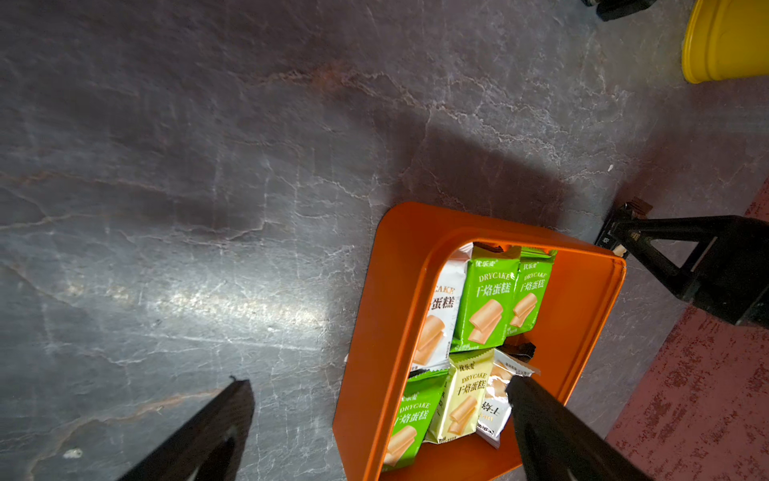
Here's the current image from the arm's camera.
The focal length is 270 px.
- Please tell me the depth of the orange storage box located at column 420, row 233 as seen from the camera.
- Approx. 13.6 centimetres
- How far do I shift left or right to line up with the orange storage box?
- Right: 2.0 centimetres
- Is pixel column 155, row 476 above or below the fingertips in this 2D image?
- Below
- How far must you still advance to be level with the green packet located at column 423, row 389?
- Approx. 6.1 centimetres
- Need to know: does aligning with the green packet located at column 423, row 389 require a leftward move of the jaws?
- No
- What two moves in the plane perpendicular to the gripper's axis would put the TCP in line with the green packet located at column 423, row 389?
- Right: 2.9 centimetres, down: 8.4 centimetres
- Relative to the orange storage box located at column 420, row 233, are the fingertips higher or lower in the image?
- Lower
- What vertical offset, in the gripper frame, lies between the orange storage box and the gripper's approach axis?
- Up: 2.9 centimetres
